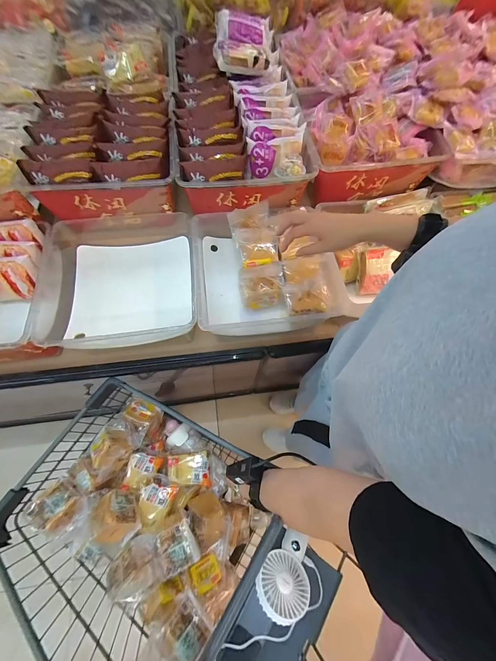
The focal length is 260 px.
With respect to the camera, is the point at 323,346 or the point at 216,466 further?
the point at 216,466

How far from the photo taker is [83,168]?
490mm

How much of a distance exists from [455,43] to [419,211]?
478 millimetres

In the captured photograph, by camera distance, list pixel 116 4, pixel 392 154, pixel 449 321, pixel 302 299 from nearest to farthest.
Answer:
pixel 449 321, pixel 302 299, pixel 392 154, pixel 116 4

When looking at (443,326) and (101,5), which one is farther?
(101,5)

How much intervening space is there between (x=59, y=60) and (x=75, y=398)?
1.099 m

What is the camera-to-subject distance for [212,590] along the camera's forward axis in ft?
1.904

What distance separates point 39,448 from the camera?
1130mm

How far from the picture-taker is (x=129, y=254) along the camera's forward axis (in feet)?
2.091

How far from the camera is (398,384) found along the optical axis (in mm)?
192

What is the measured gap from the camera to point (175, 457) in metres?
0.680

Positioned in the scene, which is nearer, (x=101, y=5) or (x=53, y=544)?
(x=53, y=544)

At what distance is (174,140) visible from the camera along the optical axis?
1.787 feet

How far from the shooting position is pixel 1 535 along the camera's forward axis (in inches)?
19.65

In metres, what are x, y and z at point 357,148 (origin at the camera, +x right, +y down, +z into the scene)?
(0.252, -0.417, 0.595)

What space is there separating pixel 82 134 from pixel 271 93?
435 millimetres

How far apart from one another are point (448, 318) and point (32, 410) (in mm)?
1404

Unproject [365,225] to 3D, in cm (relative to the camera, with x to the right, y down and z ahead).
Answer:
(17.7, -15.8, 38.9)

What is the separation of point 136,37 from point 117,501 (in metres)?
1.120

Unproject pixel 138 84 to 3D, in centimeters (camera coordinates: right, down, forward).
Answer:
(-26.5, -59.7, 62.9)

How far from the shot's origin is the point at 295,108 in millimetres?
603

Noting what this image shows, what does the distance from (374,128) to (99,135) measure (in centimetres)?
59.6

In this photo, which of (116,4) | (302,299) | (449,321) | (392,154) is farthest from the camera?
(116,4)
